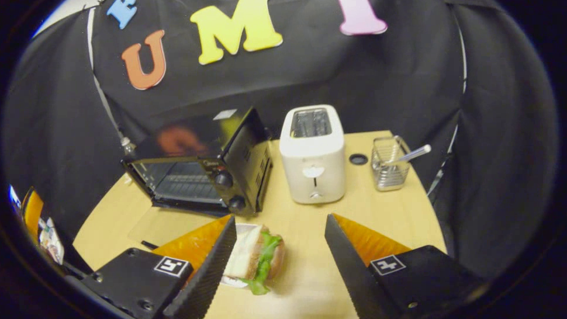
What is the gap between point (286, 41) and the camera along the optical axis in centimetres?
54.1

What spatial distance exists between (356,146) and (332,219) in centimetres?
51.2

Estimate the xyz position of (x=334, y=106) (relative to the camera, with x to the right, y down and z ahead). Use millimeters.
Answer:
(194, -224, 672)

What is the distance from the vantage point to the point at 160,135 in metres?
0.46

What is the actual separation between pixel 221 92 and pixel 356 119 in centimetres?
55.6

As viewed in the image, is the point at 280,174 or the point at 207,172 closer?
the point at 207,172

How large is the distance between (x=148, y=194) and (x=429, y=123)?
1.10 m

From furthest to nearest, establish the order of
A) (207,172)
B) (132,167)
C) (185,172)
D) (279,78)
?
(279,78)
(185,172)
(132,167)
(207,172)

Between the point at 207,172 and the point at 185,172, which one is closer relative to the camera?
the point at 207,172

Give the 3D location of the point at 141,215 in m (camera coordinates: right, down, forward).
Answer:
(-0.459, 0.221, 0.461)

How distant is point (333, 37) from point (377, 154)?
47.9 cm

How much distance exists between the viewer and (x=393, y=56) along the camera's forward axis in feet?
1.65

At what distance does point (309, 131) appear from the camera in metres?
0.40

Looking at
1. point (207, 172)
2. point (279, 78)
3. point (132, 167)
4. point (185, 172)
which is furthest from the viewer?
point (279, 78)

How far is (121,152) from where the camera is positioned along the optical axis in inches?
28.07

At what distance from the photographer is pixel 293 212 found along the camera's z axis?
0.40 m

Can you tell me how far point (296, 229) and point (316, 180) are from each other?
0.12 meters

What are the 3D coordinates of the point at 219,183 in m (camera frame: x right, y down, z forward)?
(-0.112, 0.050, 0.317)

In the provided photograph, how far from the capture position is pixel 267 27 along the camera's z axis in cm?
51.5

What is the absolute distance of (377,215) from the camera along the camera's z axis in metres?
0.36

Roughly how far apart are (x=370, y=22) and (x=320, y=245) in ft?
2.52

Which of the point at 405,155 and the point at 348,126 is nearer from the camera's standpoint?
the point at 405,155

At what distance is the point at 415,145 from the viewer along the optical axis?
28.02 inches
